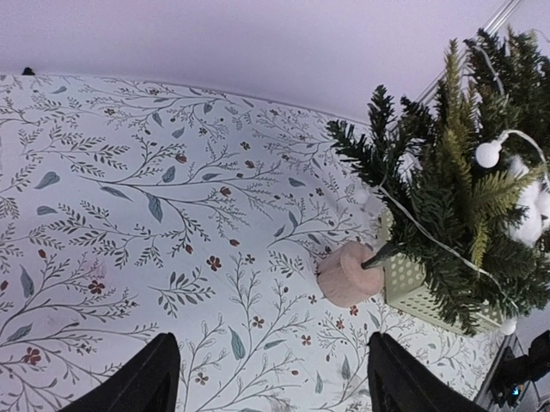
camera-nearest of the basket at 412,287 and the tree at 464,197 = tree
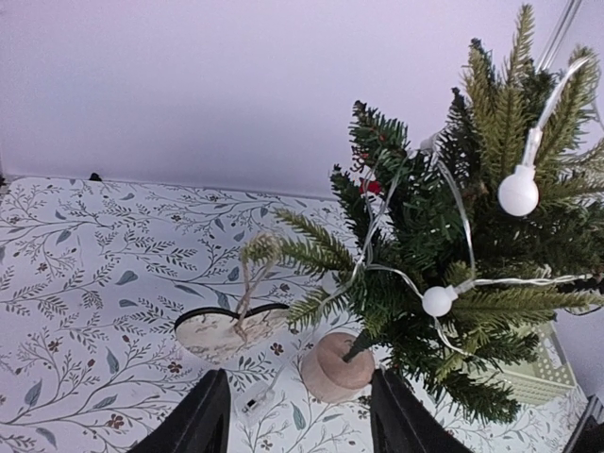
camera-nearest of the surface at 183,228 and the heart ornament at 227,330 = heart ornament at 227,330
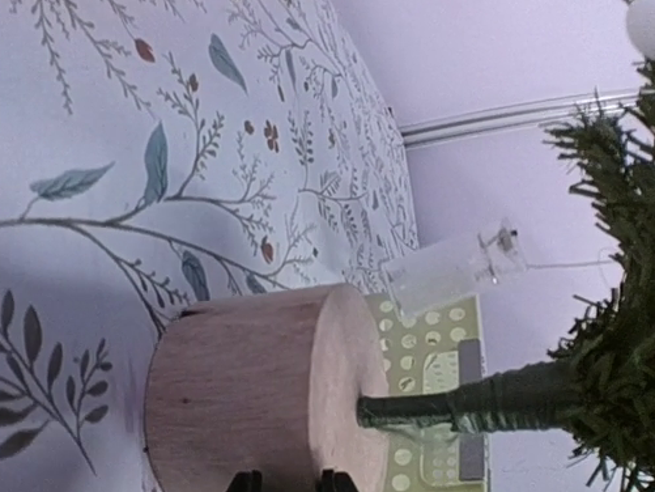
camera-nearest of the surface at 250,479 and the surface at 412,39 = surface at 250,479
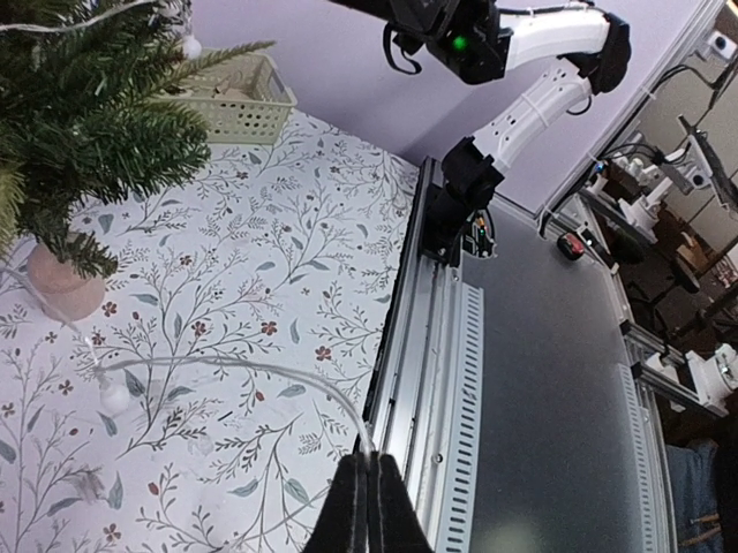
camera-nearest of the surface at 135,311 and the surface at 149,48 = surface at 149,48
